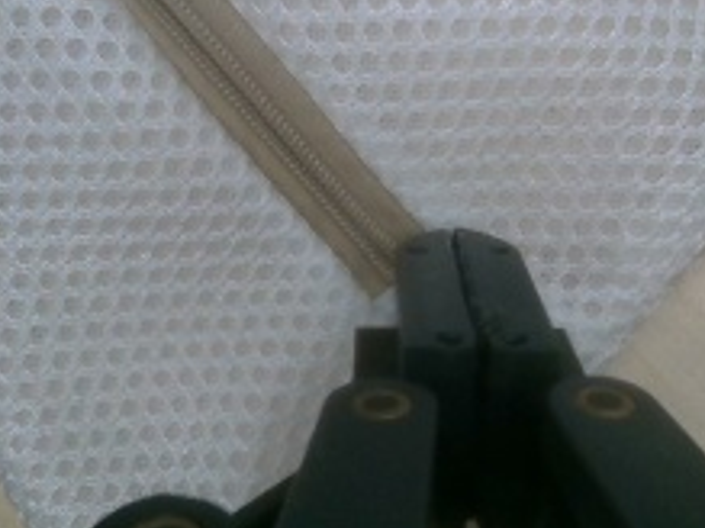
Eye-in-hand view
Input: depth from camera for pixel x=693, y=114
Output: 0.097 m
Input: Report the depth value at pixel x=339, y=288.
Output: 0.098 m
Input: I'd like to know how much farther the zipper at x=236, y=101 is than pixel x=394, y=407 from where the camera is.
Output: 0.036 m
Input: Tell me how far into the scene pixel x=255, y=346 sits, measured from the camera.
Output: 0.098 m
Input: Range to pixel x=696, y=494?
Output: 0.051 m
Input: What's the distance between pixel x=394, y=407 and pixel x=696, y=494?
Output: 0.025 m
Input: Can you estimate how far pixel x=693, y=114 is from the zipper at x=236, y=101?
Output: 0.065 m
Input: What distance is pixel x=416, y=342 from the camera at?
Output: 0.071 m
